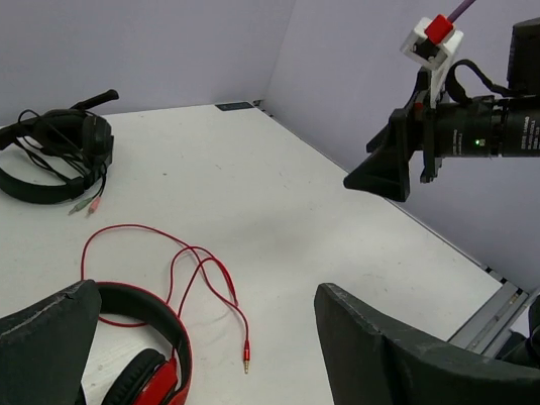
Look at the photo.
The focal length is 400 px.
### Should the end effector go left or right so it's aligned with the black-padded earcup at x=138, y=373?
Confirmed: left.

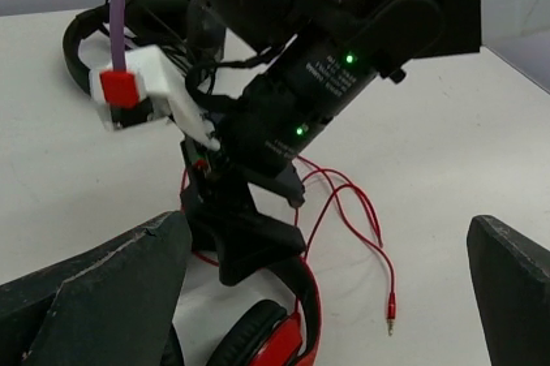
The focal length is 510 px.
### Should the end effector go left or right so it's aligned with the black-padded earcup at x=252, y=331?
Confirmed: left.

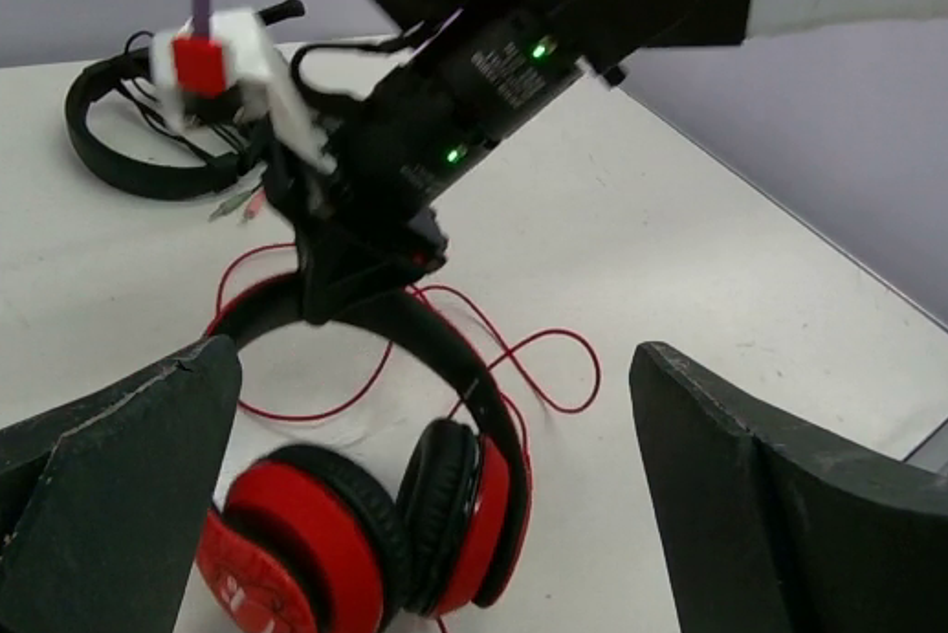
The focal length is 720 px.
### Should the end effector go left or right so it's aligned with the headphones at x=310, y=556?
Confirmed: left.

